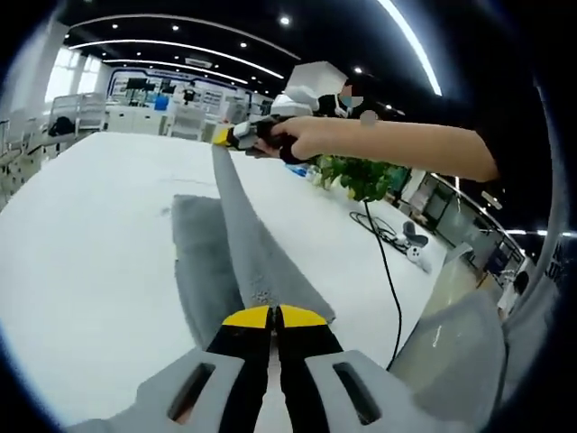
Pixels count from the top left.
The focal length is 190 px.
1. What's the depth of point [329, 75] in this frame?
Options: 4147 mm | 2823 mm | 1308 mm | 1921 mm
2823 mm
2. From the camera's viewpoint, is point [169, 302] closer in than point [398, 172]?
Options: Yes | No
Yes
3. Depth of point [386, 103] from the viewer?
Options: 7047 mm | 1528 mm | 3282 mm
3282 mm
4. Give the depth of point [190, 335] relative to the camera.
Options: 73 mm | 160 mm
160 mm
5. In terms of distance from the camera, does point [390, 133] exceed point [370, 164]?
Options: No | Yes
No
